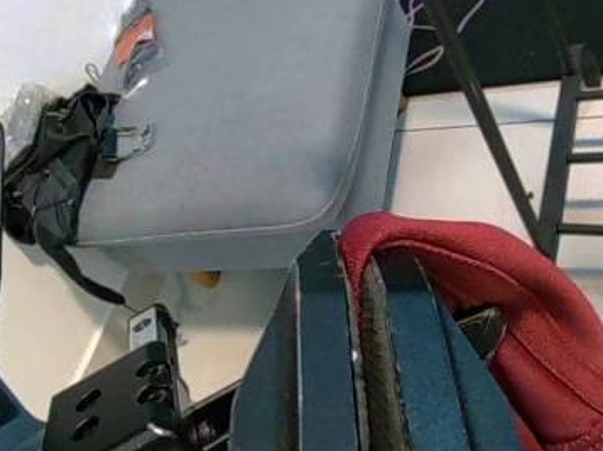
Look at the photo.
Could you estimate how far point (558, 218) is from the camera, in centimeters? 83.0 cm.
From this vantage point, how far off is point (289, 227), in centimeters? 81.3 cm.
At what distance from the camera does point (255, 450) appear, in centimeters? 7.4 cm.
Please report the distance between the lens and point (570, 406). (Unit: centimeters) 10.9 cm.
What distance separates point (581, 135) from the camera, in centimeters? 100.4 cm.
Depth reading at point (581, 342), in centimeters? 10.8 cm.
What's the z-distance of point (374, 335) from the camera, in centimeters? 8.6 cm.
